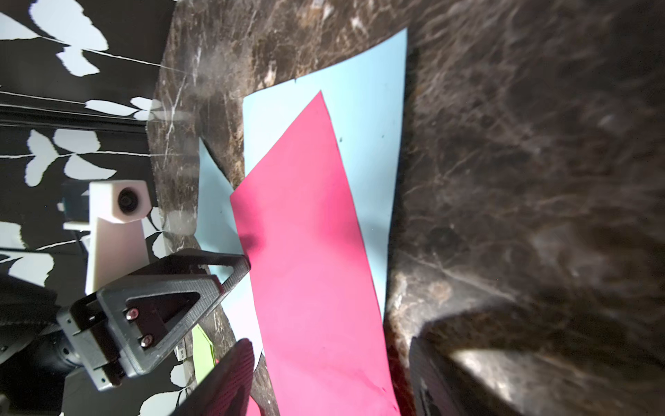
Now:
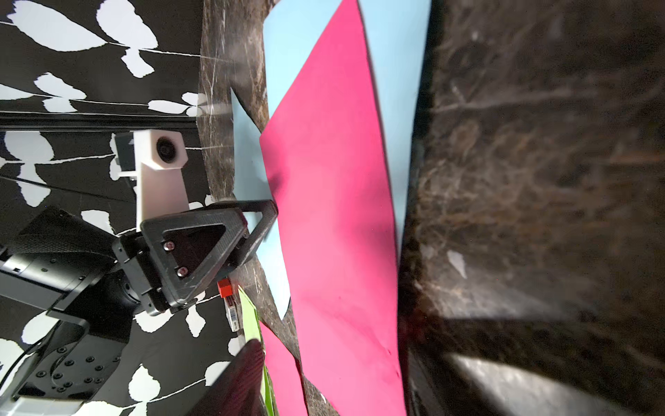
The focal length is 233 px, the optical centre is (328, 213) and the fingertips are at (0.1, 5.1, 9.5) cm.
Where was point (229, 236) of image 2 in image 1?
[203, 303]
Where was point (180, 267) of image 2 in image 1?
[145, 336]
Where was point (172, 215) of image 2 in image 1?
[137, 279]
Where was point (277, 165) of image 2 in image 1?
[251, 225]
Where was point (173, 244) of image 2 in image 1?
[137, 312]
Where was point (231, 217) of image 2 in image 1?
[207, 285]
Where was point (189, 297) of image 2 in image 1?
[152, 367]
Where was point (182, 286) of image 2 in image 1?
[146, 357]
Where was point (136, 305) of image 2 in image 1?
[72, 369]
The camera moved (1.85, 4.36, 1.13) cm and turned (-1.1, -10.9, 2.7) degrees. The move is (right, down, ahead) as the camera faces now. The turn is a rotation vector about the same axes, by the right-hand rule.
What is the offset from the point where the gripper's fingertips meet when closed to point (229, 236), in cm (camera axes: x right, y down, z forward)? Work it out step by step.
In image 1: (203, 303)
Lens distortion: small
Corrected for the turn = (203, 303) rotated by (1.1, 10.9, -2.7) degrees = (260, 296)
Disparity in y = 296 - 236 = 60 px
Pixels from centre = 296 - 213 = 83 px
Depth = (focal length * move down - pixels from centre * move ahead) / disparity = (233 * 4.36 - 83 * 1.13) / 60 = (1015.88 - 93.79) / 60 = 922.09 / 60 = 15.4 cm
Right of the camera = (x - centre x) * depth / focal length = (229 - 328) * 15.4 / 233 = -6.5 cm
Down from the camera = (y - centre y) * depth / focal length = (236 - 213) * 15.4 / 233 = 1.5 cm
Offset = (right, down, depth) - fingertips = (-6.5, 1.5, 15.4) - (0.1, 5.1, 9.5) = (-6.6, -3.6, 5.9) cm
Would closing now pinch that exact spot? no
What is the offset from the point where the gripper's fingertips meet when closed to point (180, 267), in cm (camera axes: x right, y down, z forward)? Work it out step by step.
In image 1: (145, 336)
Lens distortion: small
Corrected for the turn = (145, 336) rotated by (1.1, 10.9, -2.7) degrees = (214, 323)
Disparity in y = 323 - 267 = 56 px
Pixels from centre = 323 - 213 = 110 px
Depth = (focal length * move down - pixels from centre * move ahead) / disparity = (233 * 4.36 - 110 * 1.13) / 56 = (1015.88 - 124.3) / 56 = 891.58 / 56 = 15.9 cm
Right of the camera: about -10.1 cm
Down from the camera: about 3.4 cm
Offset = (right, down, depth) - fingertips = (-10.1, 3.4, 15.9) - (0.1, 5.1, 9.5) = (-10.2, -1.7, 6.4) cm
Would closing now pinch that exact spot? no
